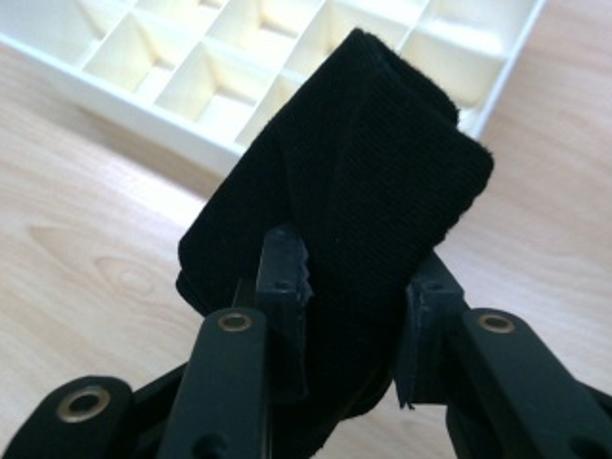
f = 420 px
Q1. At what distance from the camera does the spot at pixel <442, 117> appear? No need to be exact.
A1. 8 cm

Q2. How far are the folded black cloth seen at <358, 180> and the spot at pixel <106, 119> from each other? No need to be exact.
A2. 28 cm

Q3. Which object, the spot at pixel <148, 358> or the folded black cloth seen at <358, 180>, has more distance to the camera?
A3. the spot at pixel <148, 358>

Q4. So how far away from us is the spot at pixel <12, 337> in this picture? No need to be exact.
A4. 26 cm

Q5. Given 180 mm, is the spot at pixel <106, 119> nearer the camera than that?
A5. no

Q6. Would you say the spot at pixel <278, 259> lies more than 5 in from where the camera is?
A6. no

